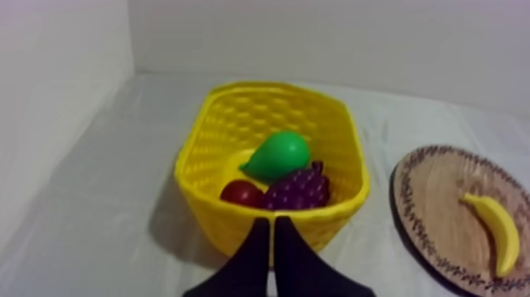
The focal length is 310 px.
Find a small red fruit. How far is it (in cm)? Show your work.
Location: (240, 193)
Edges: (223, 188), (263, 196)
Apparent size = √((263 − 223)² + (196 − 188)²) = 41 px
Physical size ≈ 4.7 cm
Distance = focal length × physical size ÷ apparent size = 310 × 4.7 ÷ 41 = 35.5 cm
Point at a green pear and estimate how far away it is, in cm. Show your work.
Location: (278, 156)
Edges: (244, 172), (307, 142)
Apparent size = √((307 − 244)² + (172 − 142)²) = 70 px
Physical size ≈ 9.6 cm
Distance = focal length × physical size ÷ apparent size = 310 × 9.6 ÷ 70 = 42.5 cm
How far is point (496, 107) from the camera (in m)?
0.65
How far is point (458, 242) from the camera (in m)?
0.33
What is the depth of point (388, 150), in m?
0.49
